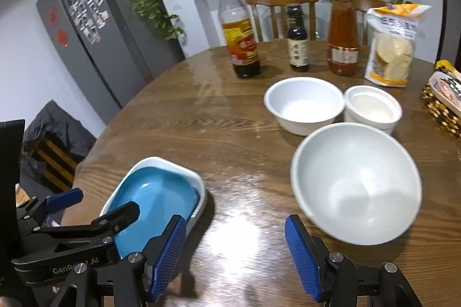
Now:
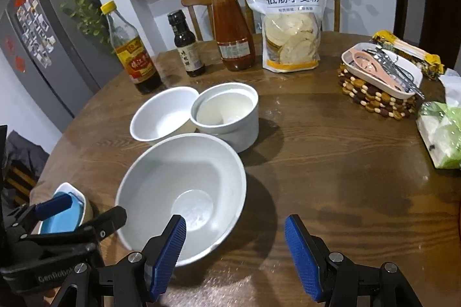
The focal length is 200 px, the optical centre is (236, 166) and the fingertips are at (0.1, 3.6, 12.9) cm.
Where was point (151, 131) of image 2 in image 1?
[279, 113]
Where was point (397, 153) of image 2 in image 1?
out of view
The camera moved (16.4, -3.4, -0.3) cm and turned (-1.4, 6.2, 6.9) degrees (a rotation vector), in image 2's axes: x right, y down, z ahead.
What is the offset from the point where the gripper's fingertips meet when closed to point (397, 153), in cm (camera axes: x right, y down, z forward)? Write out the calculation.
Same point in image 1: out of view, so can't triangulate
Depth ≈ 20.8 cm
Right of the camera ≈ 22.1 cm
Down from the camera ≈ -1.8 cm
Offset = (right, down, depth) − fingertips = (22.1, -1.8, 20.8) − (0.1, 3.6, 12.9) = (22.0, -5.4, 7.9) cm
Is that point where the fingertips would close? no
